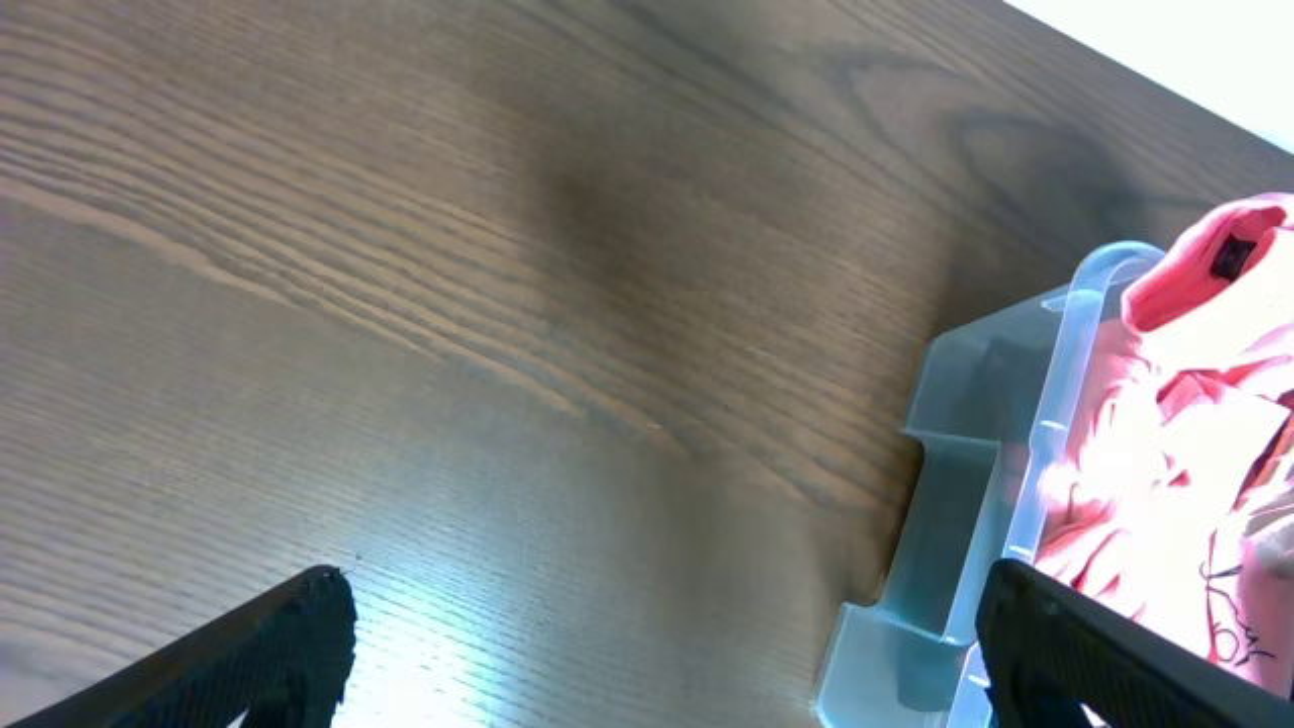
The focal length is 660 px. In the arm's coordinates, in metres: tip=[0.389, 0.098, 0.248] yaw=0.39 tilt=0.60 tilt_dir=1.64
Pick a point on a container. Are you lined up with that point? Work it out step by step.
Container: at (1003, 367)
Where the gripper would land if lowered straight down: (544, 483)
Error right in the image ≈ 0.219 m
Error up in the image ≈ 0.060 m
Image right, in the arm's axes = (cos(yaw), sin(yaw)) = (cos(0.39), sin(0.39)) = (0.925, 0.380)
Image up, in the arm's axes = (-sin(yaw), cos(yaw)) = (-0.380, 0.925)
Move = error right × image right + error up × image up = 0.219 × (0.925, 0.380) + 0.060 × (-0.380, 0.925) = (0.180, 0.139) m
New position = tip + move = (0.389, 0.098) + (0.180, 0.139) = (0.569, 0.237) m
Distance to move = √(0.180² + 0.139²) = 0.227 m
Lined up (within 0.02 m)? 0.227 ≥ 0.02, so no
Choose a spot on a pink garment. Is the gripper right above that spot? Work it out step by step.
Pink garment: at (1179, 417)
Where the gripper would land if lowered straight down: (544, 483)
Error right in the image ≈ 0.234 m
Error up in the image ≈ 0.033 m
Image right, in the arm's axes = (cos(yaw), sin(yaw)) = (cos(0.39), sin(0.39)) = (0.925, 0.380)
Image up, in the arm's axes = (-sin(yaw), cos(yaw)) = (-0.380, 0.925)
Move = error right × image right + error up × image up = 0.234 × (0.925, 0.380) + 0.033 × (-0.380, 0.925) = (0.204, 0.119) m
New position = tip + move = (0.389, 0.098) + (0.204, 0.119) = (0.593, 0.217) m
Distance to move = √(0.204² + 0.119²) = 0.236 m
Lined up (within 0.02 m)? 0.236 ≥ 0.02, so no
